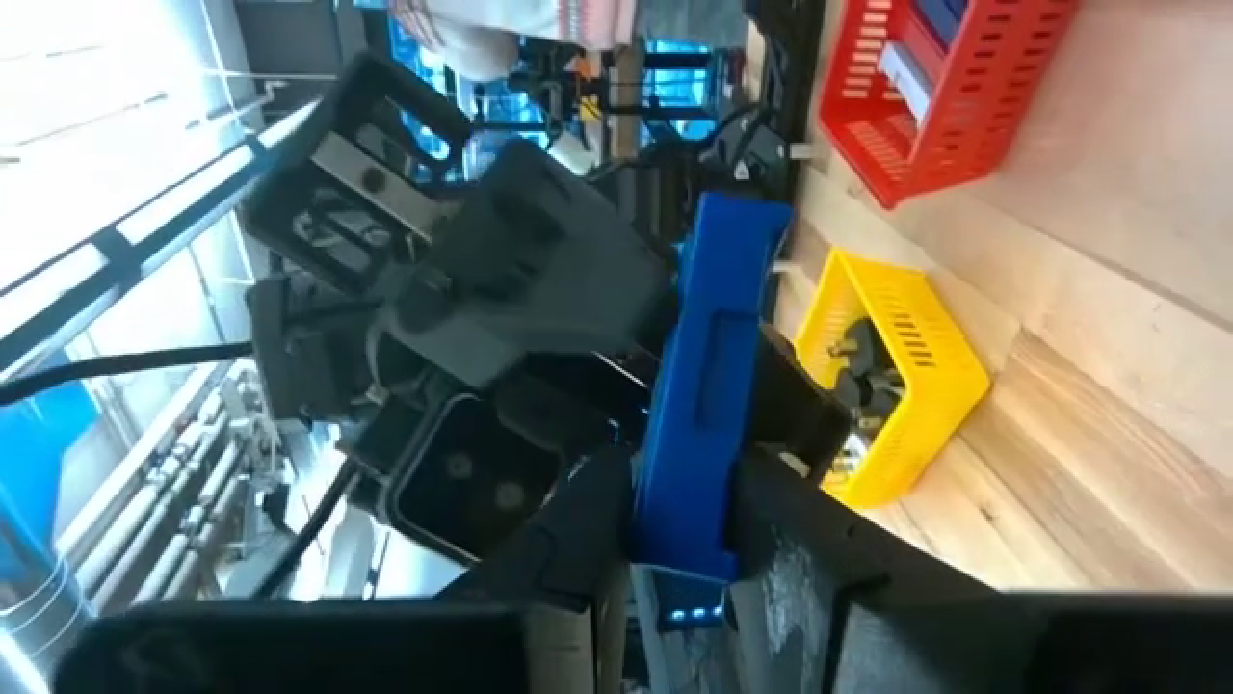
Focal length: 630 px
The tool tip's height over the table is 21 cm.
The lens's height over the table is 23 cm.
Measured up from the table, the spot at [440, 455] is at 26 cm.
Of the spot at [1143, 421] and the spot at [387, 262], the spot at [387, 262] is higher.
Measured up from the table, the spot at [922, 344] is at 4 cm.
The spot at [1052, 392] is 0 cm above the table.
